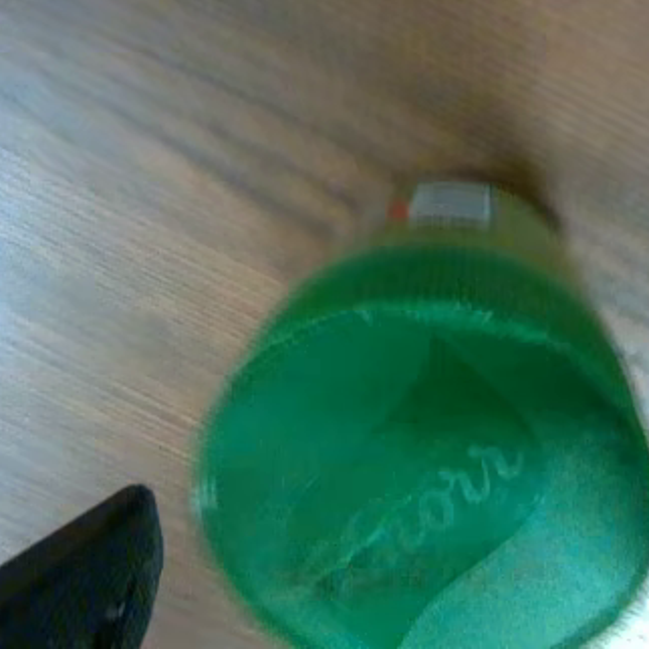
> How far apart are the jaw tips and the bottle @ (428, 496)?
1.3 centimeters
